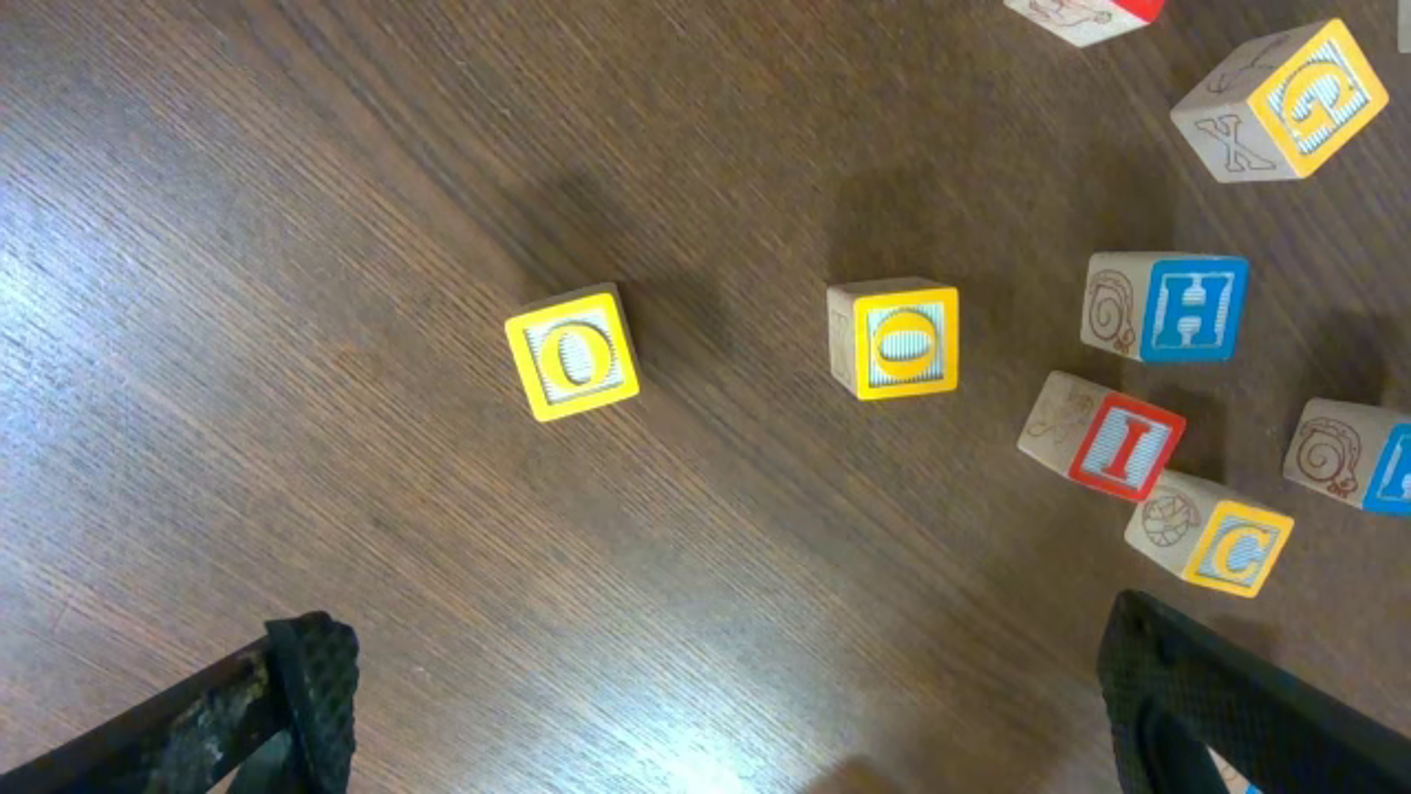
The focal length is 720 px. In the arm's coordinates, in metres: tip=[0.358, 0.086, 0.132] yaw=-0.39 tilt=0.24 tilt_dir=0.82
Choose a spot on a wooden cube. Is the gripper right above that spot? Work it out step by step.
Wooden cube: at (1282, 106)
Where the gripper would land: (665, 401)
Error right in the image ≈ 0.169 m
Error up in the image ≈ 0.090 m
Image right, in the arm's axes = (cos(yaw), sin(yaw)) = (cos(-0.39), sin(-0.39)) = (0.925, -0.380)
Image up, in the arm's axes = (-sin(yaw), cos(yaw)) = (0.380, 0.925)
Move = error right × image right + error up × image up = 0.169 × (0.925, -0.380) + 0.090 × (0.380, 0.925) = (0.191, 0.019) m
New position = tip + move = (0.358, 0.086) + (0.191, 0.019) = (0.549, 0.105) m
Length of the move = √(0.191² + 0.019²) = 0.192 m
Lined up (within 0.02 m)? 0.192 ≥ 0.02, so no
